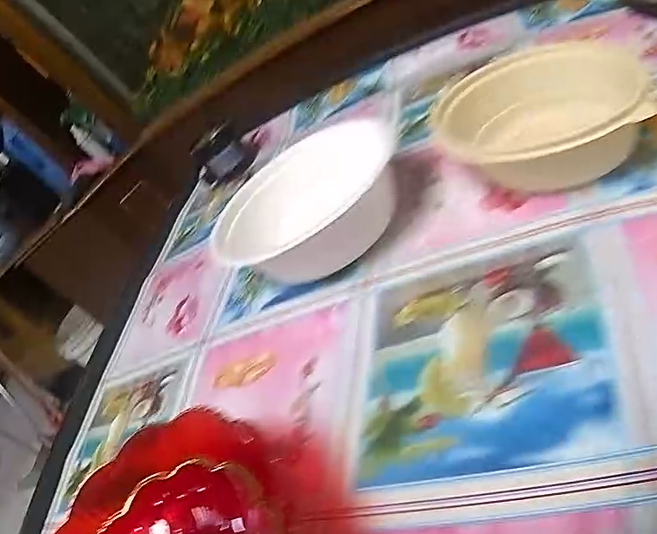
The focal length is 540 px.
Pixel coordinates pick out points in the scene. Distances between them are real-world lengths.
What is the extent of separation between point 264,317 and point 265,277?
0.050m

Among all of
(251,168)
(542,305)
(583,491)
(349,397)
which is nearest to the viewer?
(583,491)

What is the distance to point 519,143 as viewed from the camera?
1.185ft

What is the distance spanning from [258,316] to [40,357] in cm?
219.4

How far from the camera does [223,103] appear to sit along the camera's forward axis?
1407mm

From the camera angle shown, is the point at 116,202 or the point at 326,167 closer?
the point at 326,167

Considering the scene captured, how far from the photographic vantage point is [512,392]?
225 millimetres

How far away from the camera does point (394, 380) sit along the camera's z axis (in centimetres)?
27.0

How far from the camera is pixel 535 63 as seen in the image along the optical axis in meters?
0.351

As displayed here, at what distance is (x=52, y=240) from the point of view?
62.13 inches

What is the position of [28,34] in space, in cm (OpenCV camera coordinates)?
(-81.4, -73.2, 126.6)

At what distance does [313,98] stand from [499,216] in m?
0.416

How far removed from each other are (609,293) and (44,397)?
2619mm

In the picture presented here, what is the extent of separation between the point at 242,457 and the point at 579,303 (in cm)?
17.9

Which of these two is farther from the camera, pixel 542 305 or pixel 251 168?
pixel 251 168

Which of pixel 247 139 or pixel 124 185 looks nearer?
pixel 247 139

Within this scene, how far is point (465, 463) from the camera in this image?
21.2cm

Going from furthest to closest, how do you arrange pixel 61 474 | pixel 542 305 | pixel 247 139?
pixel 247 139
pixel 61 474
pixel 542 305

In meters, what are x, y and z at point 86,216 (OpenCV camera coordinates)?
(-0.716, -0.184, 1.506)

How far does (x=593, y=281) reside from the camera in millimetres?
242

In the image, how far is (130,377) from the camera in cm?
44.5

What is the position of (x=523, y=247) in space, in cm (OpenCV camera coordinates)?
(10.7, -1.5, 28.5)

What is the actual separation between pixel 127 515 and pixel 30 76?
1.669 meters
